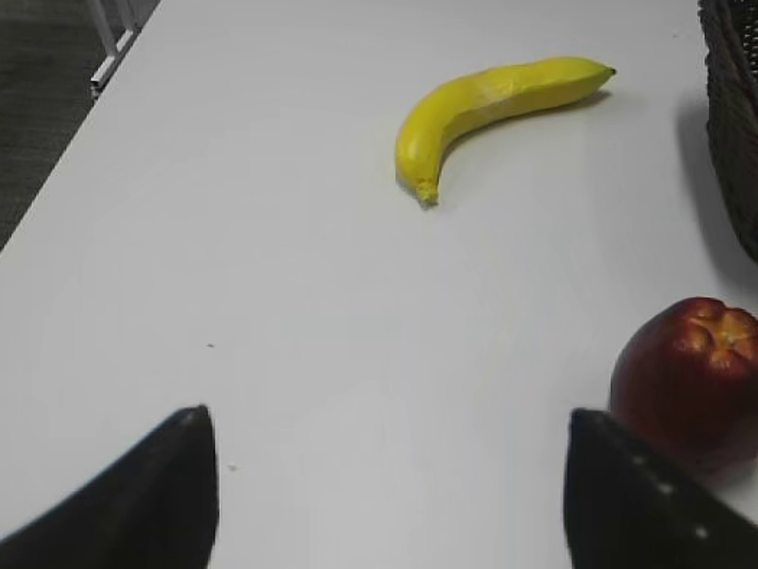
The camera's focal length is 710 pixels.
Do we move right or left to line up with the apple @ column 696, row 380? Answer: right
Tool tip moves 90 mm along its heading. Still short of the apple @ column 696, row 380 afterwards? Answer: Yep.
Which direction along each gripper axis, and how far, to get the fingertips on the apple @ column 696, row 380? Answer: Right: 134 mm, down: 79 mm, forward: 171 mm.
